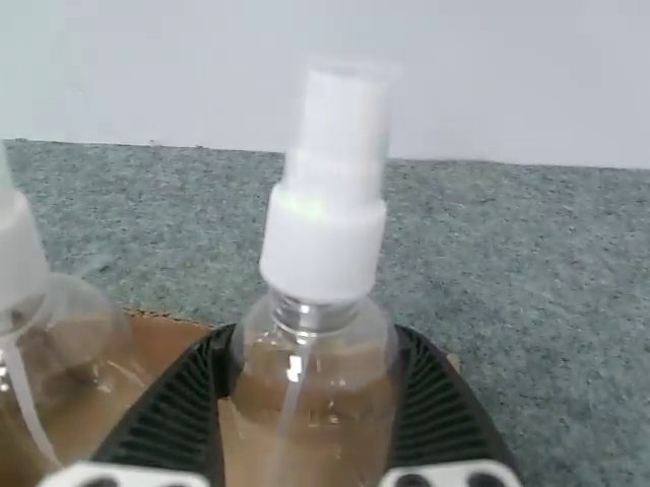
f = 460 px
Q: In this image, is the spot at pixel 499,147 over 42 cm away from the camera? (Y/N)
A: N
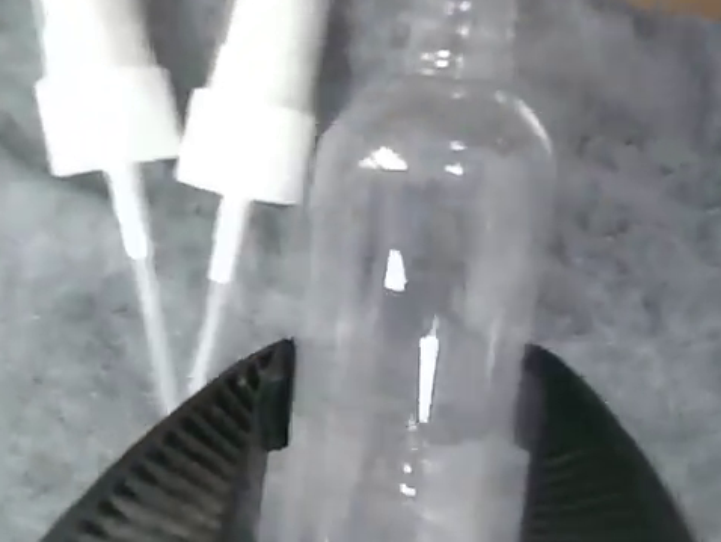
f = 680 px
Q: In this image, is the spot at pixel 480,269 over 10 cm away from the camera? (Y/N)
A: Y
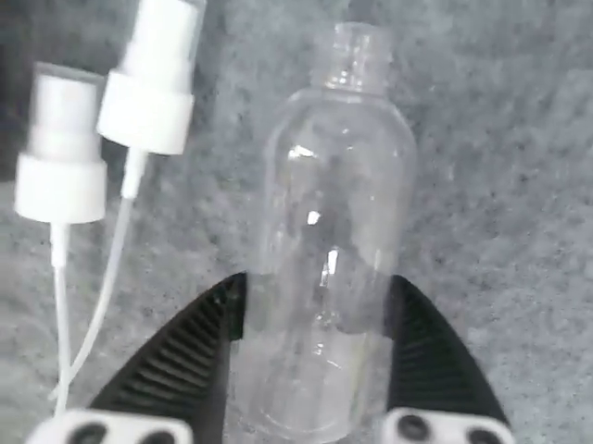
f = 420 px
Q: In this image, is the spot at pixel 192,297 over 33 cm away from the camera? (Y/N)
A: N
